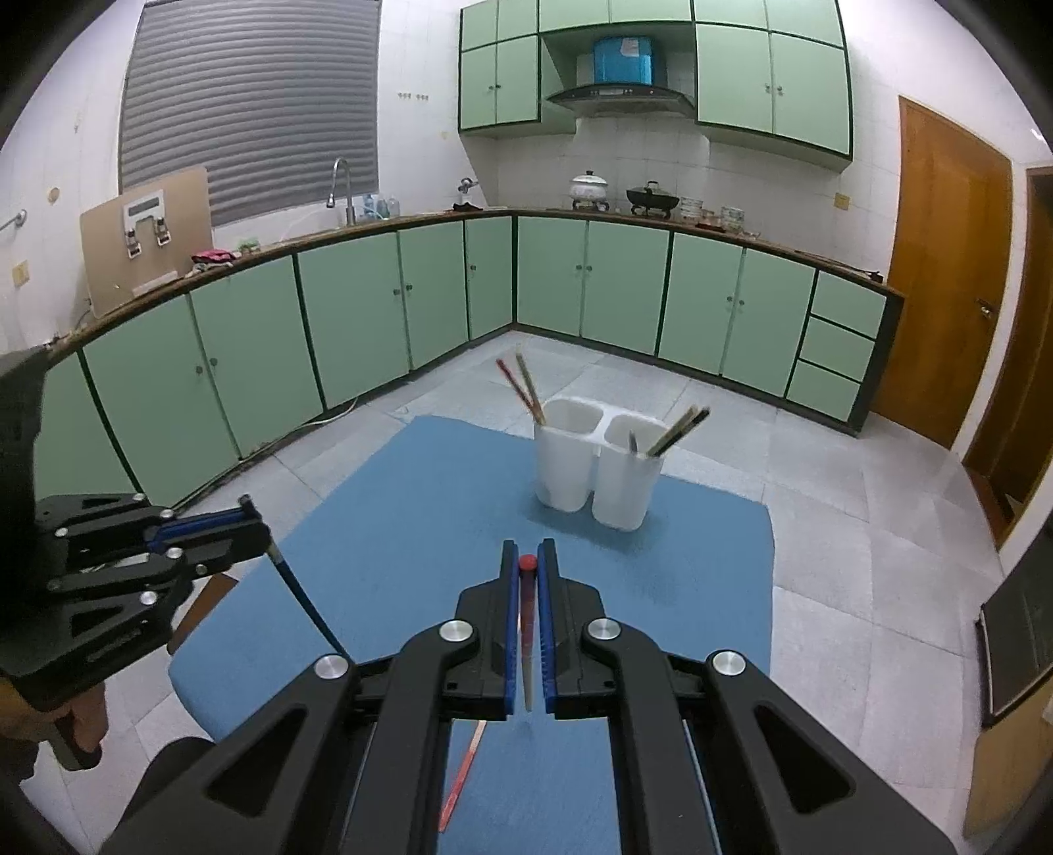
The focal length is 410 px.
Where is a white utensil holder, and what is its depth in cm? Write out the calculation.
Pixel: (583, 440)
Edge pixels: (535, 440), (656, 480)
Size in the image = sqrt((656 - 535)^2 + (480 - 440)^2) = 127 px
True size: about 14.3 cm
Distance = focal length * true size / size in the image = 410 * 14.3 / 127 = 46.2 cm
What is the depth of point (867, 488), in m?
1.279
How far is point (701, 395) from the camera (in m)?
1.871
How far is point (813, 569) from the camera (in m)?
0.989
